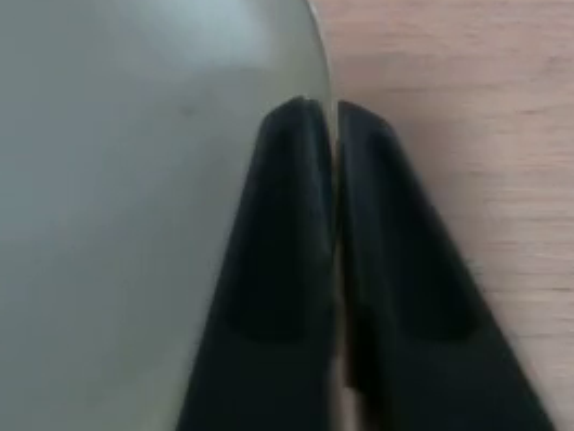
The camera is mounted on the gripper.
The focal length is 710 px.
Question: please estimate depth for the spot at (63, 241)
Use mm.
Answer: 149 millimeters

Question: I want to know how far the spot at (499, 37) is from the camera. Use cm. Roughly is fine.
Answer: 16 centimeters

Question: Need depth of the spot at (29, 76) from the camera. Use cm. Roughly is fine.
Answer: 15 centimeters

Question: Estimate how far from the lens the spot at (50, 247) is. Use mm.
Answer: 149 millimeters

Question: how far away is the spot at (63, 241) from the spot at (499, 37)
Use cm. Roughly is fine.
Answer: 10 centimeters

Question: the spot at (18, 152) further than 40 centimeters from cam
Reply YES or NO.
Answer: NO

